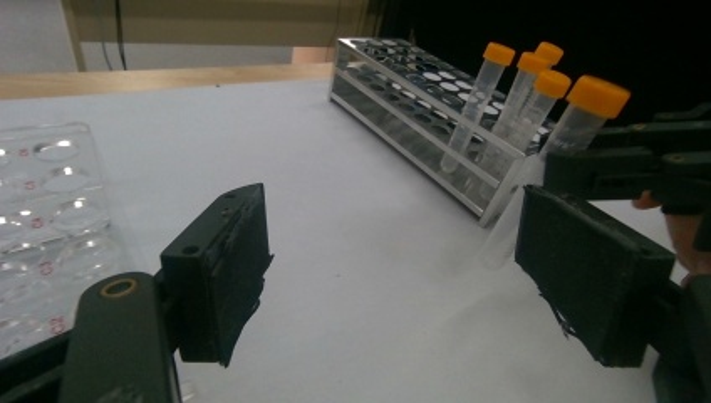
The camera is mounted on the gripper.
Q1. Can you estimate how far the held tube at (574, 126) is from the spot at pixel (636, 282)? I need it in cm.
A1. Just about 11.6 cm.

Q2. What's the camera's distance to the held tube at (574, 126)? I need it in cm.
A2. It's about 16.0 cm away.

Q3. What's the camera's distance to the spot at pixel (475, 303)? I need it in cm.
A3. It's about 24.2 cm away.

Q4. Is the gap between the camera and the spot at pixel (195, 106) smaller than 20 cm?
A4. No.

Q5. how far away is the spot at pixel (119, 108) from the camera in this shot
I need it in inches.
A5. Roughly 13.0 in.

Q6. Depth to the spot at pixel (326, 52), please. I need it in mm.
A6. Around 1770 mm.

